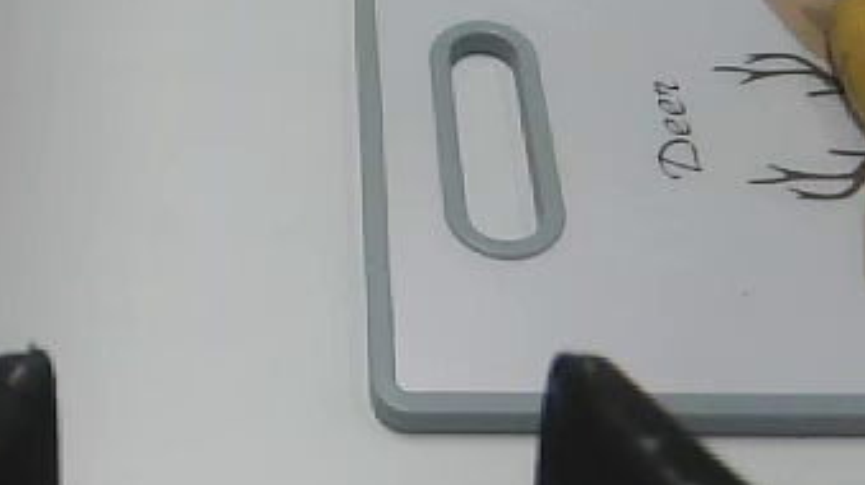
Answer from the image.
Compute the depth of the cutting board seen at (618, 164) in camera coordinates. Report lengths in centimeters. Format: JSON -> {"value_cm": 44.4}
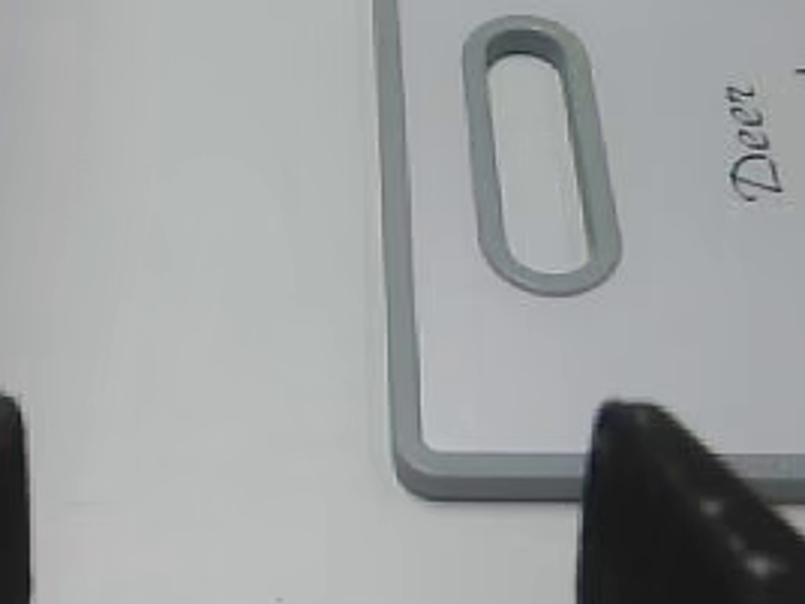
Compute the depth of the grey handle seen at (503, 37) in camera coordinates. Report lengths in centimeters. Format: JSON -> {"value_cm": 48.7}
